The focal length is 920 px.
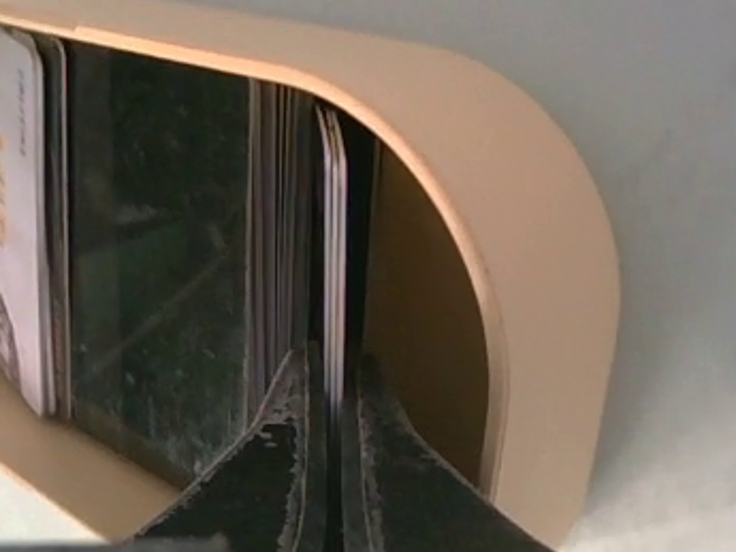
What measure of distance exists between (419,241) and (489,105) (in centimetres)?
3.0

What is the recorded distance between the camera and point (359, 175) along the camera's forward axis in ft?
0.457

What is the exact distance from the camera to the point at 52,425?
0.210 m

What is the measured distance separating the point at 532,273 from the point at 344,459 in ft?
0.114

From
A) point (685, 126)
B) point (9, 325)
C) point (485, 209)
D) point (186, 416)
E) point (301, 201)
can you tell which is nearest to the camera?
point (485, 209)

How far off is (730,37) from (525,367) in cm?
5.4

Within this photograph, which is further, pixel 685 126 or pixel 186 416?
pixel 186 416

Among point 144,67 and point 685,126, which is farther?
point 144,67

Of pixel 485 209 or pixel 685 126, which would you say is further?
pixel 685 126

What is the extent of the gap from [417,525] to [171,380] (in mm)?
113

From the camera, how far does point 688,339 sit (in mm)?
140

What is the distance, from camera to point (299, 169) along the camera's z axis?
15.3 centimetres

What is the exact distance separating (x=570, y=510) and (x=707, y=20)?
77 millimetres

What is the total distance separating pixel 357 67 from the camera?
0.425ft

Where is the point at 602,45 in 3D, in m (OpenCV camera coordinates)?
(0.035, -0.034, 0.136)

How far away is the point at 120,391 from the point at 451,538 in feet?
0.438

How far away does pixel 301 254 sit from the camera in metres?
0.157

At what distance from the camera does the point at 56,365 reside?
205 millimetres

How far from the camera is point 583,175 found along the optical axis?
0.457 ft

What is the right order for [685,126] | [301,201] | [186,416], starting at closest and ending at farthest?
[685,126] → [301,201] → [186,416]

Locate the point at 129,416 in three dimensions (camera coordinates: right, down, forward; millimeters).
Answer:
(-51, 30, 196)

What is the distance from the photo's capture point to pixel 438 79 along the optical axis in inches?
5.22

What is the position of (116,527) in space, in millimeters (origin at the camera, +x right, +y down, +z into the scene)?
(-51, 51, 185)
